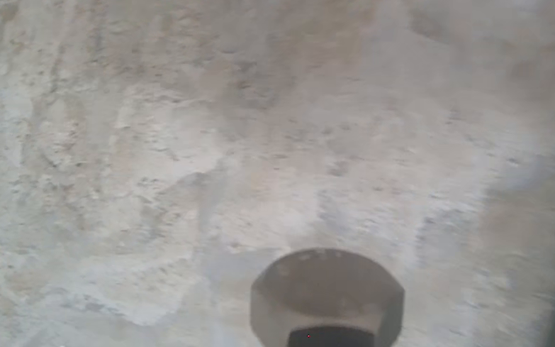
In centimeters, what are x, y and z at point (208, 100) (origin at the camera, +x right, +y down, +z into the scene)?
(-2.1, -2.2, 15.1)

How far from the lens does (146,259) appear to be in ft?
0.53

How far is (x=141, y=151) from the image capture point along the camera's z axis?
15.5cm

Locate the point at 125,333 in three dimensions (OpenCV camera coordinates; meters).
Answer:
(-0.048, 0.047, 0.167)

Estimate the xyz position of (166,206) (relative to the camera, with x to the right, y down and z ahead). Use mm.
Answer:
(-35, 9, 158)

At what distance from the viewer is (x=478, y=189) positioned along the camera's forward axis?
0.499 ft

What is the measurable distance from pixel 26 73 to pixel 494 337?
6.71 inches

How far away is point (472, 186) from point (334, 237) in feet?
0.15

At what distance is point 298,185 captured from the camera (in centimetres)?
15.5

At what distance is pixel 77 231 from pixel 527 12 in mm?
157

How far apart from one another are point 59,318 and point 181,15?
9.9 cm

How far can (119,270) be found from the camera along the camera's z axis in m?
0.16

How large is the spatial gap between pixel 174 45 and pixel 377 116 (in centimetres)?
6.7

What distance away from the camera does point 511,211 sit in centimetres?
15.3

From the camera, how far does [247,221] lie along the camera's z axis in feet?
0.52

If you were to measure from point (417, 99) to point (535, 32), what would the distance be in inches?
1.69

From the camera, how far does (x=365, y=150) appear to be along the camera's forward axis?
152 millimetres

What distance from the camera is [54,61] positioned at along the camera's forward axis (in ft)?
0.50
